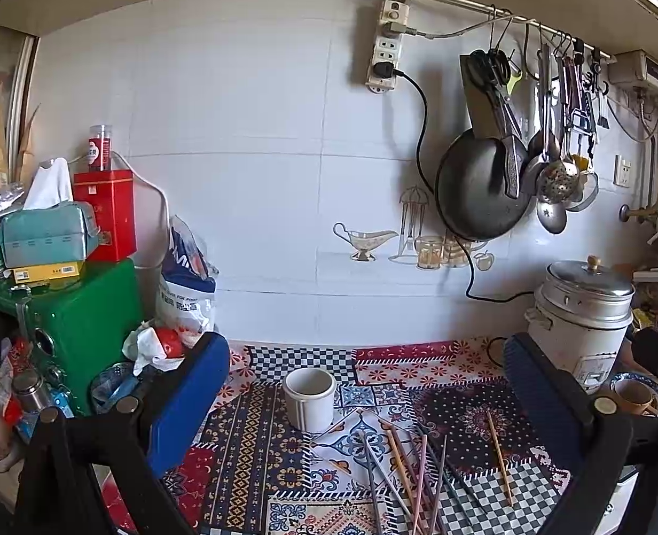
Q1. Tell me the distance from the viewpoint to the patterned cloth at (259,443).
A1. The distance from the camera to the patterned cloth at (259,443) is 50.7 centimeters.

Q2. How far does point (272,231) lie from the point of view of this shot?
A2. Point (272,231) is at a depth of 67.3 centimeters.

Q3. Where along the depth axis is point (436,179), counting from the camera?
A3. The camera is separated from point (436,179) by 58.9 centimeters.

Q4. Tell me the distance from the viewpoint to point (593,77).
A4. From the lens, point (593,77) is about 48.6 centimeters away.

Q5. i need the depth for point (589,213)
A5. From the viewpoint of this photo, point (589,213) is 66.2 centimeters away.

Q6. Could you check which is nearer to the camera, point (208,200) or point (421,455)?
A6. When point (208,200) and point (421,455) are compared by distance to the camera, the closer is point (421,455).

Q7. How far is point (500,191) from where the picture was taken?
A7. Measured from the camera, point (500,191) is 56.5 centimeters away.

